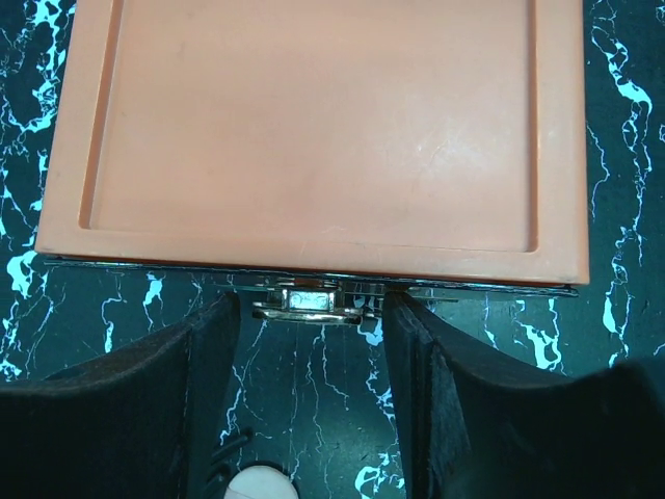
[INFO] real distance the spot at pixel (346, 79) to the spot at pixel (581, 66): 2.7 in
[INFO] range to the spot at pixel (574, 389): 1.7 in
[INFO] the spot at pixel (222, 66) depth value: 5.1 in
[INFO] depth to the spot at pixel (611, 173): 13.0 in
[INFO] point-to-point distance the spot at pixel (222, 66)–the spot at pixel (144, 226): 2.2 in
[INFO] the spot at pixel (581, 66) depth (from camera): 4.7 in
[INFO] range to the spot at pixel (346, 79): 5.0 in
